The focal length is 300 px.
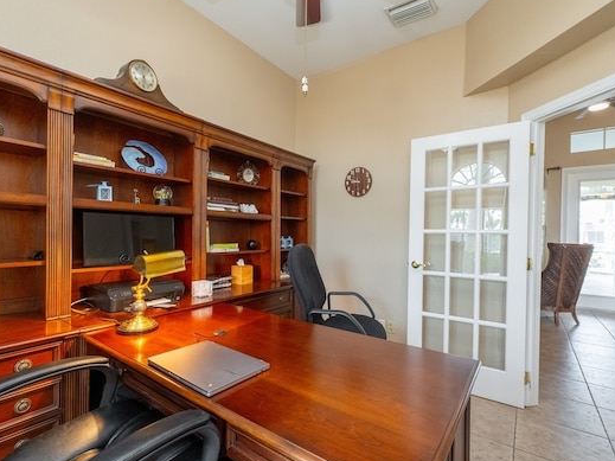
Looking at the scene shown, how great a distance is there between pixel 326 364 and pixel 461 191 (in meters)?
2.11

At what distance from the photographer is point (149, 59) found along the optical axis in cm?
228

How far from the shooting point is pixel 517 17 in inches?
86.1

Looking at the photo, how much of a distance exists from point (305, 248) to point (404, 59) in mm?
2156

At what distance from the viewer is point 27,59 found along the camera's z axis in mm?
1402

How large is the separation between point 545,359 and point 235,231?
3379mm

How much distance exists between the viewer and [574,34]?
6.08 feet

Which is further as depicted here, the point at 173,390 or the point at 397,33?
the point at 397,33

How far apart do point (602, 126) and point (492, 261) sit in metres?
4.38

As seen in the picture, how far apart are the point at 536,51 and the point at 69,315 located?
10.6ft

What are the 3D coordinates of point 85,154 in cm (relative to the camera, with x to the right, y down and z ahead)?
(-134, -46, 180)

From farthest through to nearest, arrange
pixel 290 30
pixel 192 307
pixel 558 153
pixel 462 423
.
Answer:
pixel 558 153 > pixel 290 30 > pixel 192 307 > pixel 462 423

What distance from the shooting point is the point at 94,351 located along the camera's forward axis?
1.42 metres

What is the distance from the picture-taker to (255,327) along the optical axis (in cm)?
153

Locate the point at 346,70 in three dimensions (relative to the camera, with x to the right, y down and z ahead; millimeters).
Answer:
(421, -1760, 3410)

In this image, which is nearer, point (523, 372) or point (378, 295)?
point (523, 372)

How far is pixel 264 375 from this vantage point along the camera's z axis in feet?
3.38

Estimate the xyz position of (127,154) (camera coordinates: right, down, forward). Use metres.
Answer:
(-1.24, -0.52, 2.06)

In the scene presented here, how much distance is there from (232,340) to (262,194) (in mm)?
1881

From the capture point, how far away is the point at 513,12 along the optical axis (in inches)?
87.4

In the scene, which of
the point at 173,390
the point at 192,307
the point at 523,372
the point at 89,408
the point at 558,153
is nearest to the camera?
the point at 173,390

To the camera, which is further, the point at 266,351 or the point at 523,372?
the point at 523,372

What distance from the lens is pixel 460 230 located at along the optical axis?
101 inches
